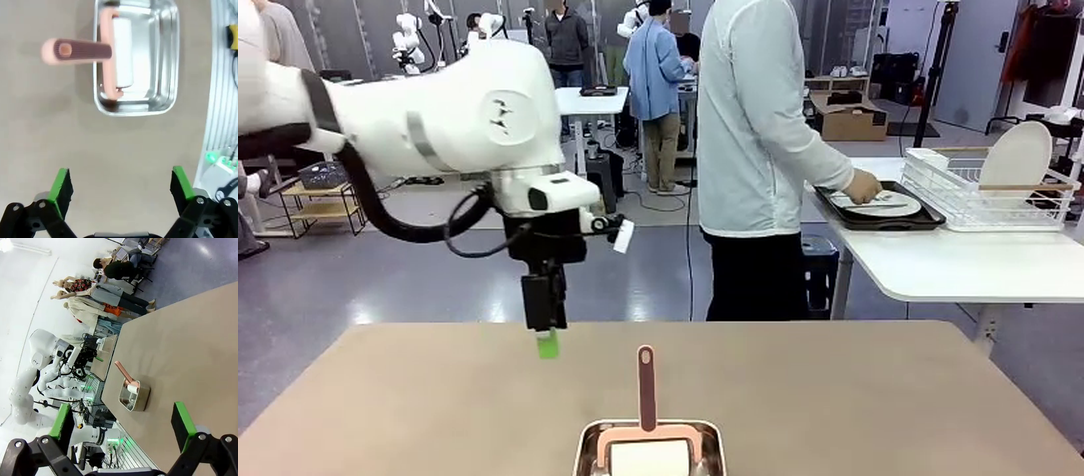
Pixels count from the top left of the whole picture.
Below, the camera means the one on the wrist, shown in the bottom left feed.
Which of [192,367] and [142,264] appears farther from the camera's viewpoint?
[142,264]

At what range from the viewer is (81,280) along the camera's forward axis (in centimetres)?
261.5

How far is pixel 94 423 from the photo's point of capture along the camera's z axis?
210.8cm

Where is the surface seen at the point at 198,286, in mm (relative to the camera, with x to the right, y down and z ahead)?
(972, -875, 1970)

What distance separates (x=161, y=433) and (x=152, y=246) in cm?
417.9

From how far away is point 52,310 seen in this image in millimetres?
4771

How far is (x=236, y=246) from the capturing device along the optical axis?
1.388m

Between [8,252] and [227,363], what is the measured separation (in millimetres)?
6120

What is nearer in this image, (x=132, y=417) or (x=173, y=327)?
(x=173, y=327)

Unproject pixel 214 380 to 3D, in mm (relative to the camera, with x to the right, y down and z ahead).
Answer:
(242, 59, 409)

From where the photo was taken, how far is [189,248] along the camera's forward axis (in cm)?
236.6

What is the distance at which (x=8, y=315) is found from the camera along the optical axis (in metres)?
4.372

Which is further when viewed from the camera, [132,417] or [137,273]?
[137,273]

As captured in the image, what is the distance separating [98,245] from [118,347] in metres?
4.556

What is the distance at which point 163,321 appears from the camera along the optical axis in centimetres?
75.6

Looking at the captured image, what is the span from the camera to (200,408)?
428 millimetres

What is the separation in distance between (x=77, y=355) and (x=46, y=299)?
4701mm
